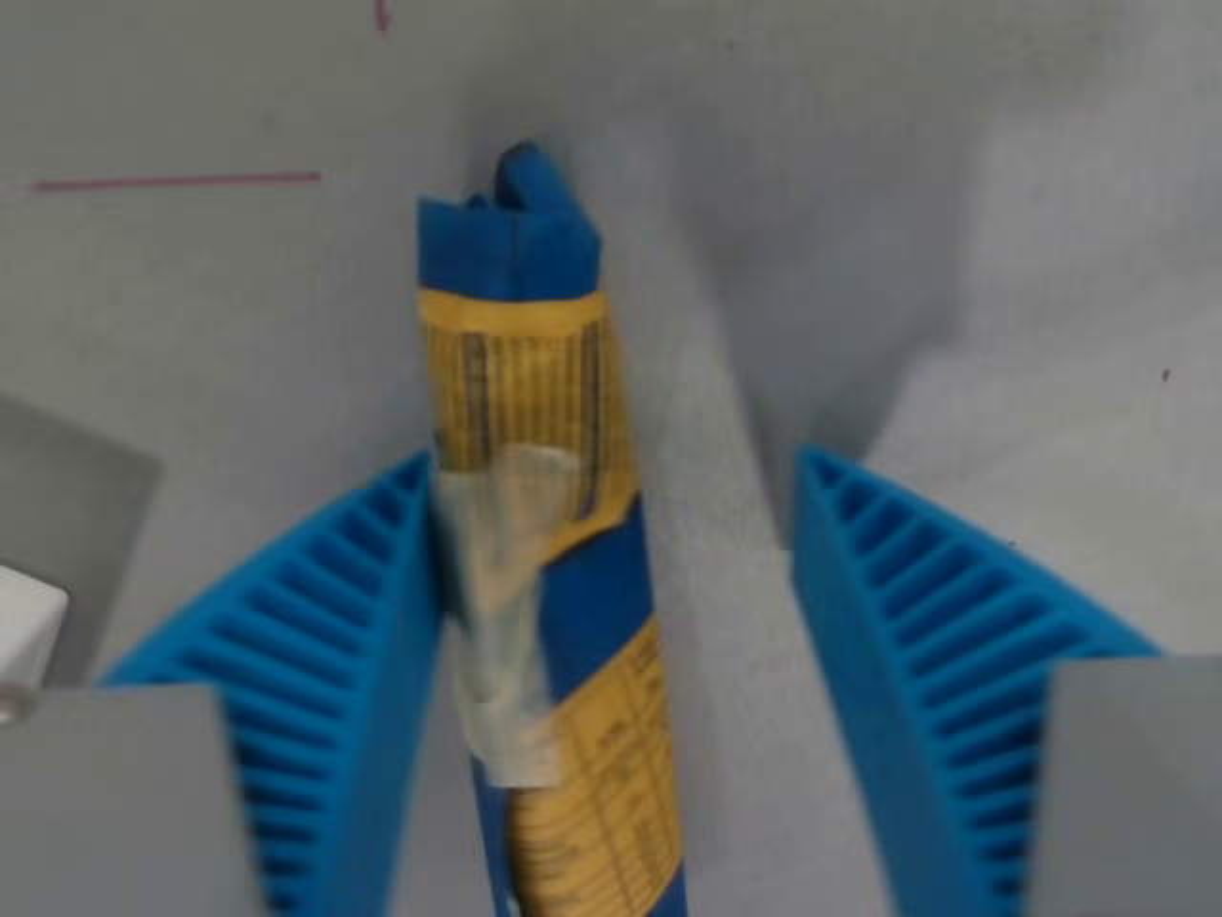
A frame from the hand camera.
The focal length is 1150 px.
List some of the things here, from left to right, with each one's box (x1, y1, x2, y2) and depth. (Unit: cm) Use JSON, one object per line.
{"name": "white plastic object", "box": [0, 565, 69, 688], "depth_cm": 20.4}
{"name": "gray flat object", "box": [0, 397, 160, 686], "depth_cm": 20.6}
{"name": "blue and yellow wrapper", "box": [418, 143, 687, 917], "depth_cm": 15.8}
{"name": "white plastic object", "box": [435, 443, 579, 789], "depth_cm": 16.9}

